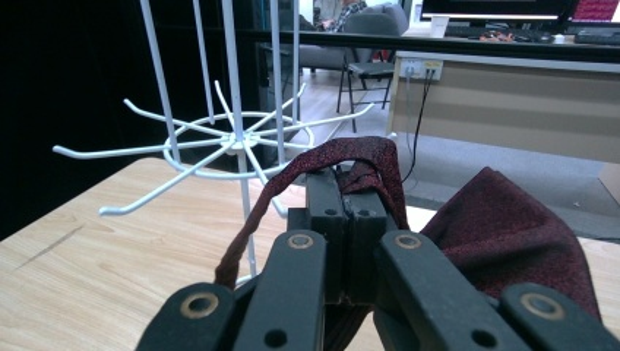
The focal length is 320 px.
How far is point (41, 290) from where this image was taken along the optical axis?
0.356m

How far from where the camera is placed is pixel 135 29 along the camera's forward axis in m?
1.145

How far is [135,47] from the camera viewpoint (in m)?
1.178

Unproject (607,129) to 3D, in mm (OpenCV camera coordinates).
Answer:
(1187, -182, 1258)

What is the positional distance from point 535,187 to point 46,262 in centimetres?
202.8

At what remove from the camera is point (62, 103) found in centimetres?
100.6

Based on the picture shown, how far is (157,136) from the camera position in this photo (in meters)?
1.405

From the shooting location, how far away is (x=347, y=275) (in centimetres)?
8.4

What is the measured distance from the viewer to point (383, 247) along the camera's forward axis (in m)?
0.071

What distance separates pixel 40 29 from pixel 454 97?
1.475 m

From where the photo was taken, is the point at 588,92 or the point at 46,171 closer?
the point at 46,171

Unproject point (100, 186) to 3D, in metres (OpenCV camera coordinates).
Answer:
(-0.356, 0.019, 0.538)

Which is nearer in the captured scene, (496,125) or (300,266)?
(300,266)

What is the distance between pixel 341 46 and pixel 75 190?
3.466 feet

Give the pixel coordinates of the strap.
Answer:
[344, 154]

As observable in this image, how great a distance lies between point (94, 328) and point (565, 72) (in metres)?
1.581

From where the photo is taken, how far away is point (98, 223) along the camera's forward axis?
45.5 cm

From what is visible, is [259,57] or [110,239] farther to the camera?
[259,57]
